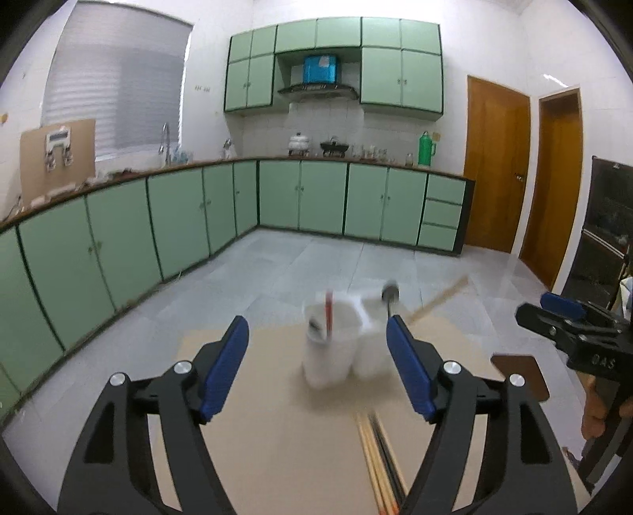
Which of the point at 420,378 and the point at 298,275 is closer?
the point at 420,378

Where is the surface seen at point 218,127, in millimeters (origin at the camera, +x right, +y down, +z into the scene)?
(-1119, -1497, 2295)

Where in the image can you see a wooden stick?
(439, 299)

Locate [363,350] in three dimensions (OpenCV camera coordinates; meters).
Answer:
(0.061, 0.122, 0.309)

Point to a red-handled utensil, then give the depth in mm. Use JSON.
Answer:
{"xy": [328, 313], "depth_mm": 209}

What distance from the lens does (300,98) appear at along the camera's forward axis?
227.3 centimetres

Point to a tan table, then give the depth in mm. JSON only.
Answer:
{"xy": [277, 436], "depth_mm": 249}

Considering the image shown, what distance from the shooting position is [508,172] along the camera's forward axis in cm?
203.5

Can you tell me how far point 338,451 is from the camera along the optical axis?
0.763 ft

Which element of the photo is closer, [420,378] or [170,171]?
[420,378]

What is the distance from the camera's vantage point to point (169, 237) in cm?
139.7

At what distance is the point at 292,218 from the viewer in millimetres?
2480

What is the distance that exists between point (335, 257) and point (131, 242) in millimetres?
1523

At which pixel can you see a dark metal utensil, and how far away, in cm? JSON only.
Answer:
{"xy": [390, 295], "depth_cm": 34.1}

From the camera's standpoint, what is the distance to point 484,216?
2.342 metres

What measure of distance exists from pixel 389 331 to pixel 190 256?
179.5 cm

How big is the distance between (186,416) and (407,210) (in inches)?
89.50

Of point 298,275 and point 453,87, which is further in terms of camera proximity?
point 453,87

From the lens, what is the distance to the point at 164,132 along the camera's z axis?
1.475 metres

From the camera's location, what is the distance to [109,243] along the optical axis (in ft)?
3.118

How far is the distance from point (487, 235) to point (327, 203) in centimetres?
197.3
